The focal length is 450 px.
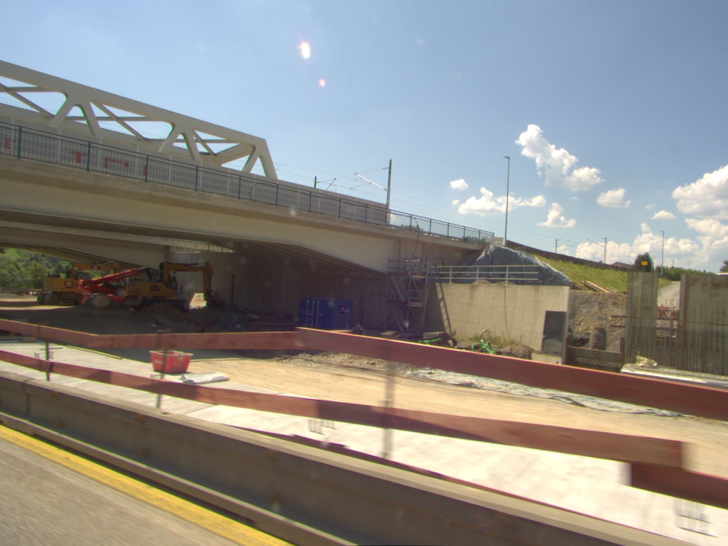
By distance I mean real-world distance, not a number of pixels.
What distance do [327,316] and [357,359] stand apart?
7.90m

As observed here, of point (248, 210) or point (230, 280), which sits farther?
point (230, 280)

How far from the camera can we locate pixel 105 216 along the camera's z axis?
871 inches

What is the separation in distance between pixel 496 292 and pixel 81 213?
2311cm

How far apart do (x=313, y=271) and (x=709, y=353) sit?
28.8 meters

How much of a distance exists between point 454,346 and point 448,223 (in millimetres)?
12358

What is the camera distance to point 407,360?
19492 mm

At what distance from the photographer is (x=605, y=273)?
187 ft

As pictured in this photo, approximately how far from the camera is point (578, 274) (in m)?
48.1

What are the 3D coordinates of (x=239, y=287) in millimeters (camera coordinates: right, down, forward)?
(-12226, 1425, 45055)

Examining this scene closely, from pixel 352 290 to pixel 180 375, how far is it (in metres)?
26.0

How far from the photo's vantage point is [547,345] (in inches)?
982

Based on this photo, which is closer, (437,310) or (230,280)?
(437,310)

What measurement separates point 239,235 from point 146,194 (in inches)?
224

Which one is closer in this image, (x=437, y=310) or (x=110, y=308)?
(x=437, y=310)

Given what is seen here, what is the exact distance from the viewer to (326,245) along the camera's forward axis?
3077 cm

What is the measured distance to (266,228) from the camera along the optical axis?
2768cm

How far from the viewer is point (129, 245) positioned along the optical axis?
50.4 metres

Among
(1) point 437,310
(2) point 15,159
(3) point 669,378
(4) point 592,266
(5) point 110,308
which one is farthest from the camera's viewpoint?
(4) point 592,266

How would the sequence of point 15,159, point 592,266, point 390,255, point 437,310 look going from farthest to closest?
point 592,266
point 390,255
point 437,310
point 15,159

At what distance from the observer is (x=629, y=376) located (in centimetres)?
2118

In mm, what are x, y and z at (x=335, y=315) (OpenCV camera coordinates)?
(-1800, 2693, 29036)

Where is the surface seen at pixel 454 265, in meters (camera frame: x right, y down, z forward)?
(8.03, -0.63, 39.20)
